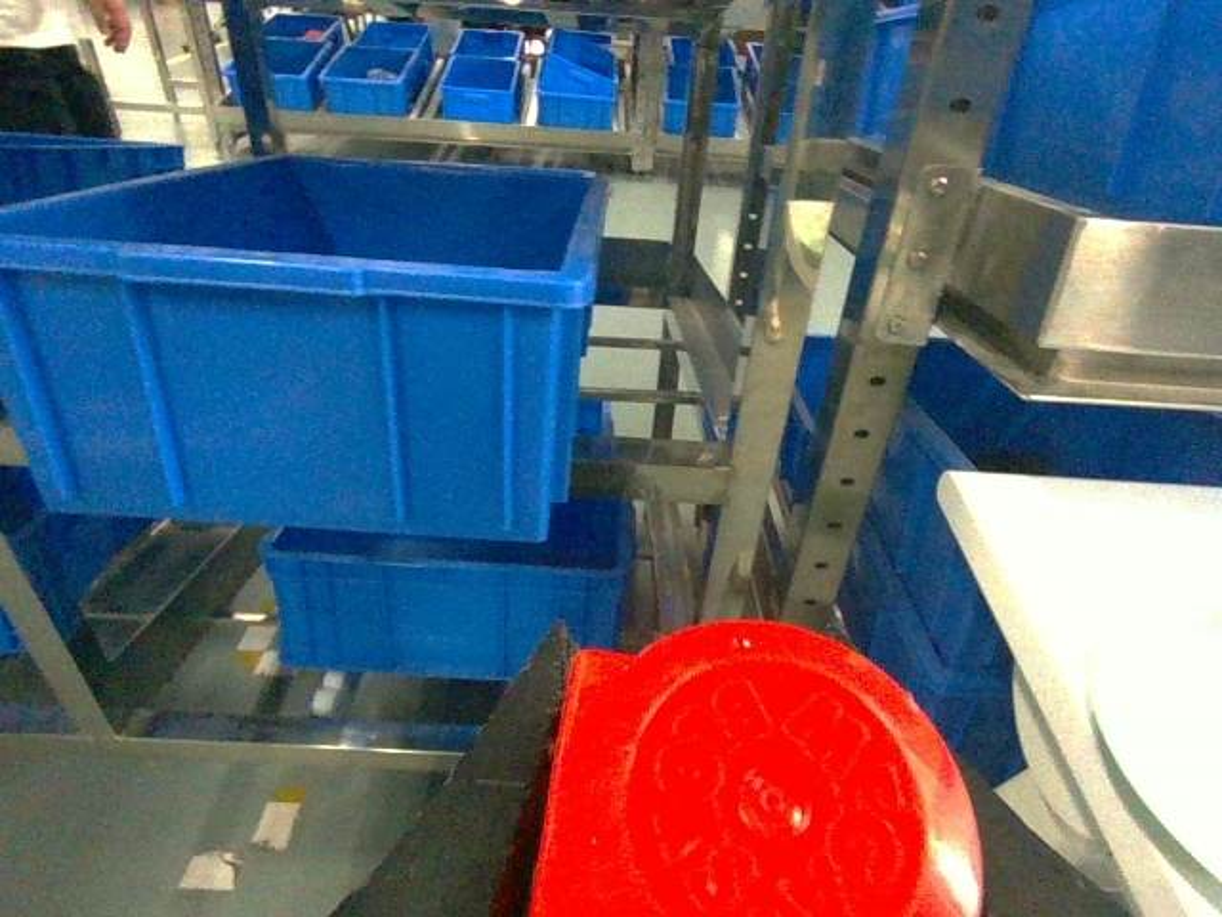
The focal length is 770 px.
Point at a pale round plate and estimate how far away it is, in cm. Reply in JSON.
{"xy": [1156, 726], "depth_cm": 35.3}
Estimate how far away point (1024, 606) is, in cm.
42.1
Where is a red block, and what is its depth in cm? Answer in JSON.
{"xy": [755, 784], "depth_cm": 6.3}
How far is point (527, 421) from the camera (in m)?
0.436
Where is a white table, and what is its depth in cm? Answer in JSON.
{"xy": [1089, 575], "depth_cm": 44.3}
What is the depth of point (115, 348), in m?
0.406
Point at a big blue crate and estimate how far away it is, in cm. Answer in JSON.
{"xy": [316, 335], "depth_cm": 40.2}
